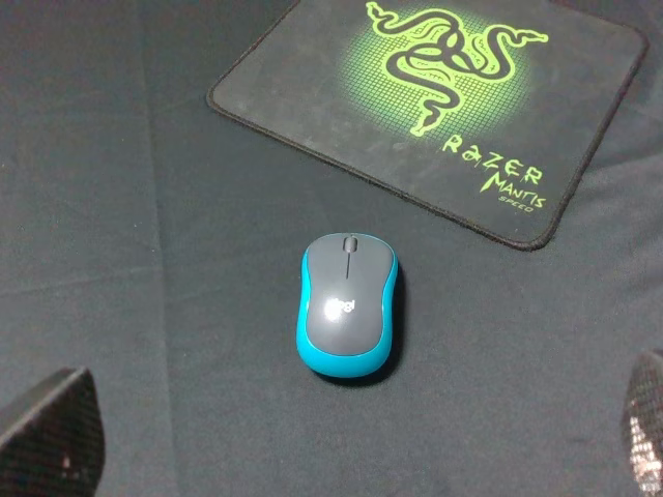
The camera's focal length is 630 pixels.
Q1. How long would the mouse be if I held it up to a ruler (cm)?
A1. The length of the mouse is about 8.6 cm.

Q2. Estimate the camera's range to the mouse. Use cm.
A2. In this image, the depth of the mouse is roughly 35.3 cm.

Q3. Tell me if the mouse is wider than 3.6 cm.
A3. Yes.

